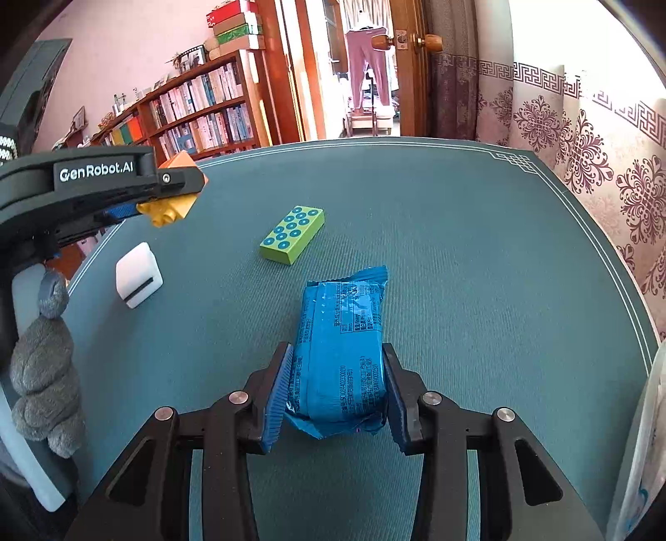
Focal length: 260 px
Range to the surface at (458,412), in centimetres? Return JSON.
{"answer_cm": 6.5}

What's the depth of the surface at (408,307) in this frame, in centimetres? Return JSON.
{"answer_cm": 16.3}

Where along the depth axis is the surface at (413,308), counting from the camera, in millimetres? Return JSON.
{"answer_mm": 162}

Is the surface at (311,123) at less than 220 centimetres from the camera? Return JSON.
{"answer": true}

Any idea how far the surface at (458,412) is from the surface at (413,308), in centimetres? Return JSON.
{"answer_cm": 10.0}

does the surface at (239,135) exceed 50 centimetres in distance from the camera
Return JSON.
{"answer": true}

